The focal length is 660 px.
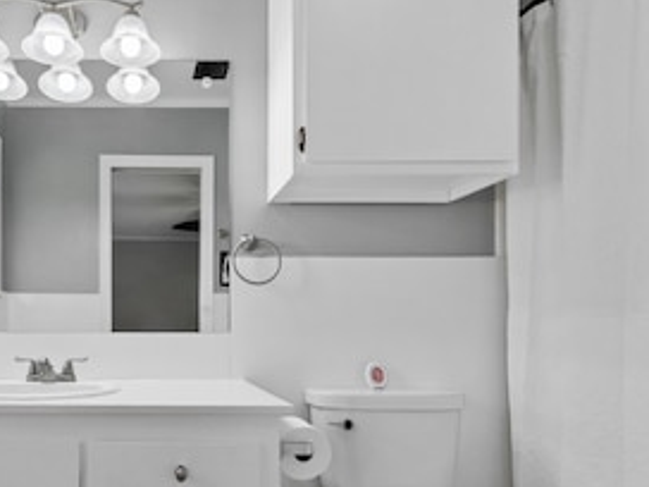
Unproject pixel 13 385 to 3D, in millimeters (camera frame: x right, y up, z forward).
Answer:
(-845, -381, 1619)

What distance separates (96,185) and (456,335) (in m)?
1.24

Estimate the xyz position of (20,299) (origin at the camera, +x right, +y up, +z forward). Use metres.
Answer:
(-0.94, -0.16, 1.87)

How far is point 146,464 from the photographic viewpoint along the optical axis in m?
1.32

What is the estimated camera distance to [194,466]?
1345 mm

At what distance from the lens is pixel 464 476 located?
220 cm

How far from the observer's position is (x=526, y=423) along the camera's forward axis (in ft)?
7.03

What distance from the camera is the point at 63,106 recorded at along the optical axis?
6.51ft

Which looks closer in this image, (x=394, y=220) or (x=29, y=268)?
(x=29, y=268)

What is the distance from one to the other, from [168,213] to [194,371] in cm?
51

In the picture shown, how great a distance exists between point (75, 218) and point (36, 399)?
0.72 metres

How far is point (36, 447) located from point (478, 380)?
1.47m

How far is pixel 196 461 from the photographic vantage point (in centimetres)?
135

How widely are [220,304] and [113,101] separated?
0.72 metres

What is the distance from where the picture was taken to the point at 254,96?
86.6 inches

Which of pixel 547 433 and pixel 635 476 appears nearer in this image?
pixel 635 476

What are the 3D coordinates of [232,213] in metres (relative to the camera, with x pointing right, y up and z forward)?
(-0.31, 0.09, 2.13)

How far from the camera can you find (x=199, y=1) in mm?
2208

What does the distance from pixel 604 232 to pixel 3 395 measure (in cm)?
157

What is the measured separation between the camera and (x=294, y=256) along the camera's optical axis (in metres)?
2.17
